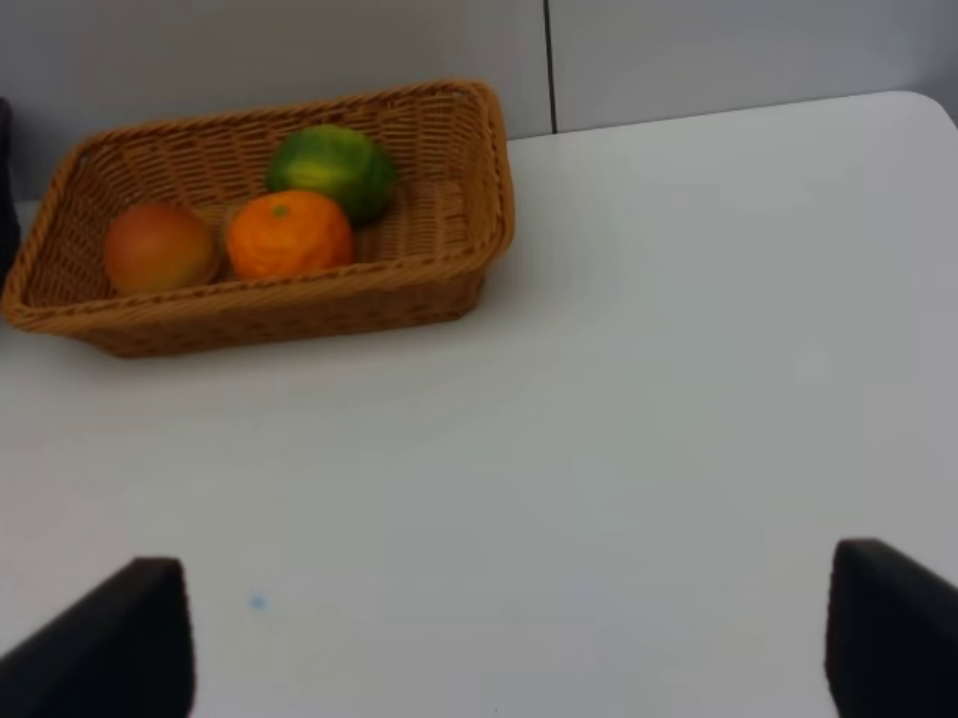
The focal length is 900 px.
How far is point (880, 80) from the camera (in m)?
0.638
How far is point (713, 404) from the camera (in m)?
0.480
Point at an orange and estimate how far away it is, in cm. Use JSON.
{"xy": [291, 232], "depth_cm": 52.0}
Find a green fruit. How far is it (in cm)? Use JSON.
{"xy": [331, 160], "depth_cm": 56.6}
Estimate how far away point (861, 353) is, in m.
0.490
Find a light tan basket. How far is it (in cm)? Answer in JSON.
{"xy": [424, 228], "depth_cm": 59.9}
